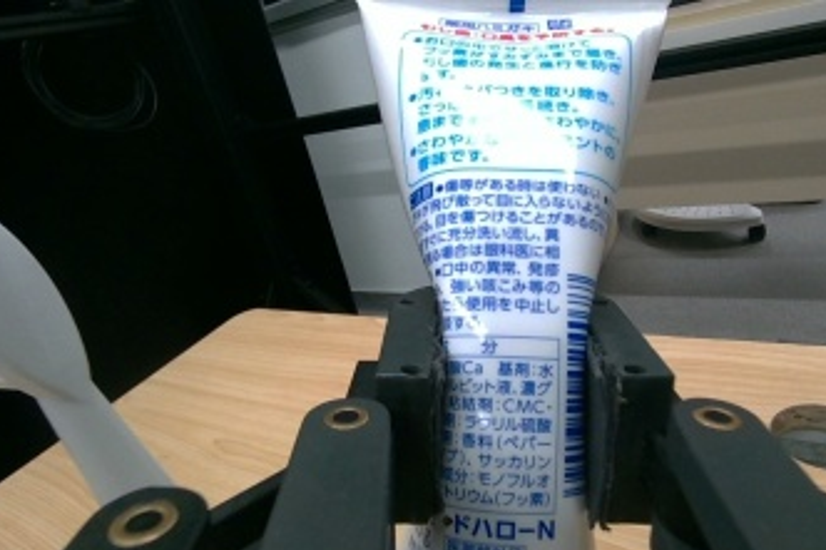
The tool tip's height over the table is 17.9cm.
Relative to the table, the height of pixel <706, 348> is 0.0cm.
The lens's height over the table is 23.7cm.
